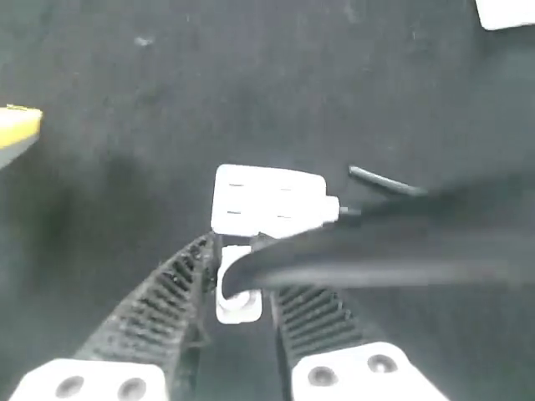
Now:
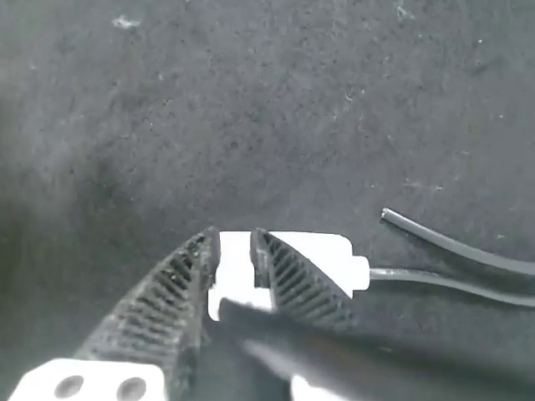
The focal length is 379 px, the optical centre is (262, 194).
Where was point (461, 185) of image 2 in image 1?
[410, 143]
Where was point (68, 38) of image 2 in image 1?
[100, 56]
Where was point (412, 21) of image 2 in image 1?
[359, 23]
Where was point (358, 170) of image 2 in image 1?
[328, 137]
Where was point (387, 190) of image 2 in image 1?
[353, 151]
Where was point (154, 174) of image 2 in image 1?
[171, 152]
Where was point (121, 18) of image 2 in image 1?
[140, 38]
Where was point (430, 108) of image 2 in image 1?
[380, 86]
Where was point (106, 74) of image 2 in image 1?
[131, 80]
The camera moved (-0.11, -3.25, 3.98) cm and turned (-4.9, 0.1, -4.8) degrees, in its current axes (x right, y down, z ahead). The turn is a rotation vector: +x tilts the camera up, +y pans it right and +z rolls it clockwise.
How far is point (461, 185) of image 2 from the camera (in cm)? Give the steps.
In image 1: (410, 143)
Lens distortion: small
Corrected for the turn = (410, 143) rotated by (4.9, -0.1, 4.8) degrees = (416, 122)
Parallax in y = 122 - 185 = -63 px
Pixels from centre = 122 - 194 = -72 px
Depth = (focal length * move down - pixels from centre * move ahead) / parallax = (379 * (-3.25) - (-72) * 3.98) / (-63) = (-1231.75 - (-286.56)) / (-63) = -945.19 / (-63) = 15.0 cm
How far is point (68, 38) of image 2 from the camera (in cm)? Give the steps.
In image 1: (100, 56)
Lens distortion: small
Corrected for the turn = (100, 56) rotated by (4.9, -0.1, 4.8) degrees = (107, 4)
Parallax in x = 107 - 68 = 39 px
Pixels from centre = 107 - 262 = -155 px
Depth = (focal length * move right - pixels from centre * move ahead) / parallax = (379 * (-0.11) - (-155) * 3.98) / 39 = (-41.69 - (-616.9)) / 39 = 575.21 / 39 = 14.7 cm
